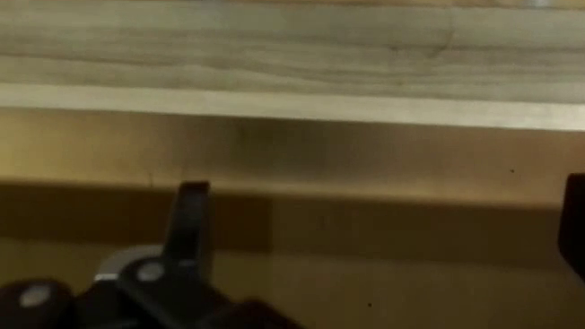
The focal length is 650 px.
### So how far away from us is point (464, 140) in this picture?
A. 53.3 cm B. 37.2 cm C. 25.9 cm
C

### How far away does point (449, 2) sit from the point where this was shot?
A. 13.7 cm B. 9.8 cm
A

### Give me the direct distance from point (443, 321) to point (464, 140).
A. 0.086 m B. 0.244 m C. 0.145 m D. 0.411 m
A

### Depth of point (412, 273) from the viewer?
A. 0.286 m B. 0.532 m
A

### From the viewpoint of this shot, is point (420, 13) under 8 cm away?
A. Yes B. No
B

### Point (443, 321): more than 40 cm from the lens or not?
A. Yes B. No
B

